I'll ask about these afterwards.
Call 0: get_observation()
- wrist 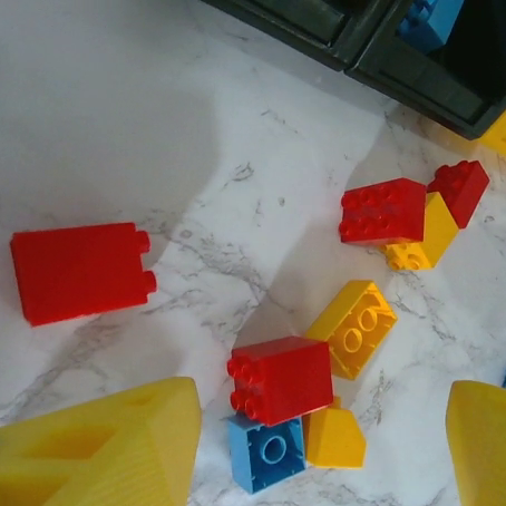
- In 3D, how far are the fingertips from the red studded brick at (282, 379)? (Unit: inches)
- The gap is 4.3 inches.
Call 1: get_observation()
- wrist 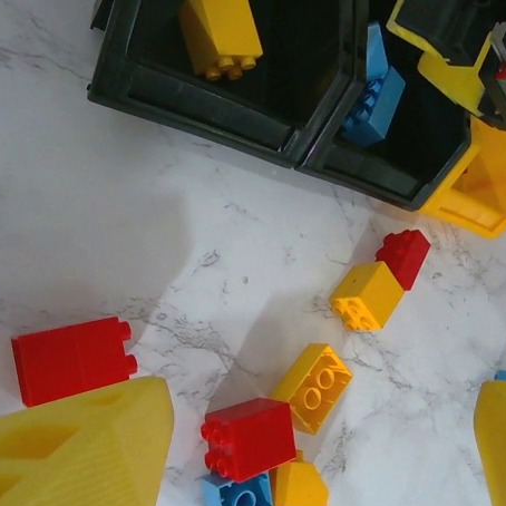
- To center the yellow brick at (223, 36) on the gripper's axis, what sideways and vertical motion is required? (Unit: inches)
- Move 2.3 inches to the left and 2.6 inches up.
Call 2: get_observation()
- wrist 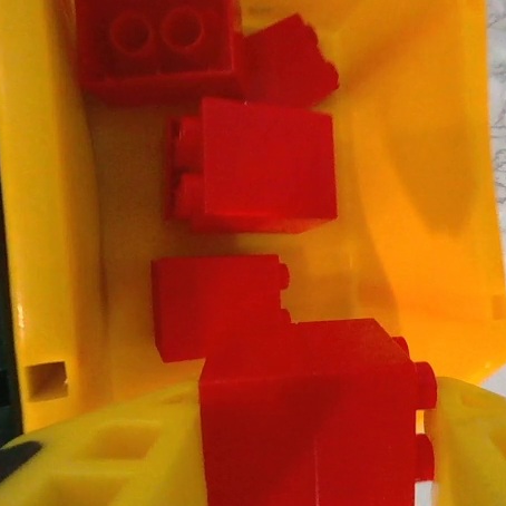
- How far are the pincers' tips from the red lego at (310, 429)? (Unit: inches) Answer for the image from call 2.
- The gap is 0.7 inches.
